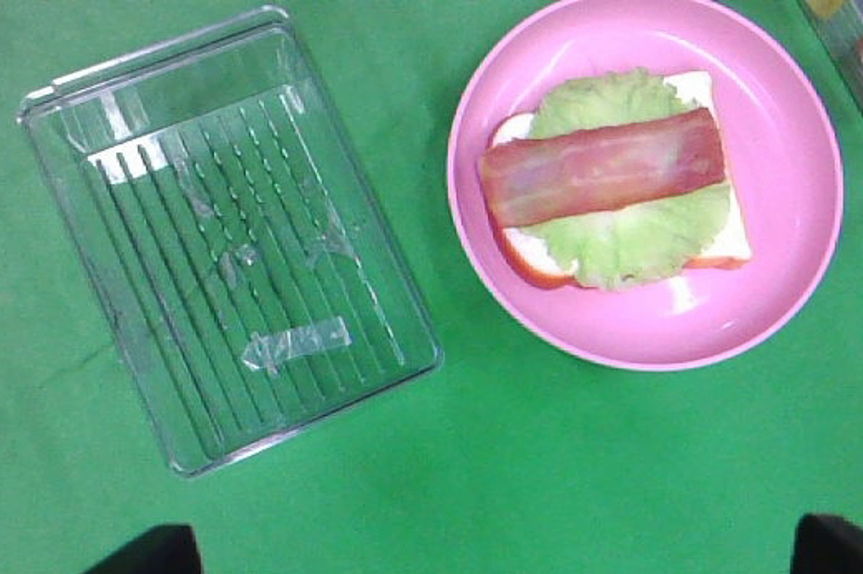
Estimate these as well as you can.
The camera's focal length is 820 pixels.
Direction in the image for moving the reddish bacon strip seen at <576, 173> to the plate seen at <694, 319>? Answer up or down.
down
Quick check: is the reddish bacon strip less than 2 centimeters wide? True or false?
false
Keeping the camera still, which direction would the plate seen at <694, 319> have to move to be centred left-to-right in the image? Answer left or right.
left
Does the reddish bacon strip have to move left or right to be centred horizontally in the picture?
left
